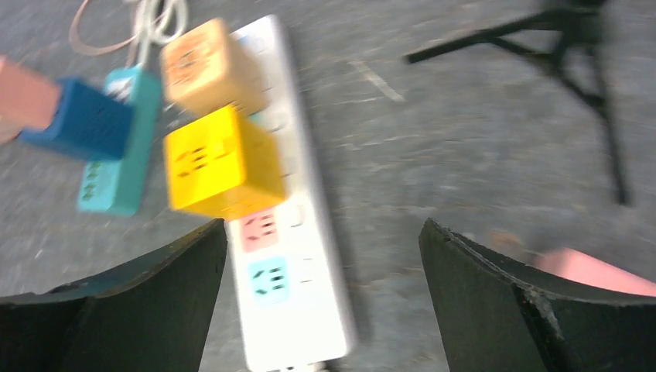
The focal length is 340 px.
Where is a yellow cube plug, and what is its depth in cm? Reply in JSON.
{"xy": [224, 168], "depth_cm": 21.3}
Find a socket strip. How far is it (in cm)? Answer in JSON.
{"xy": [295, 310], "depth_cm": 23.8}
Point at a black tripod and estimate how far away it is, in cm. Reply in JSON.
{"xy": [572, 17], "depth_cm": 18.8}
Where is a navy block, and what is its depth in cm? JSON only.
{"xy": [87, 132], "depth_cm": 29.4}
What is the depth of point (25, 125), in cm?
27.5
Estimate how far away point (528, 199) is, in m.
0.23
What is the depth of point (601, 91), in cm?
19.7
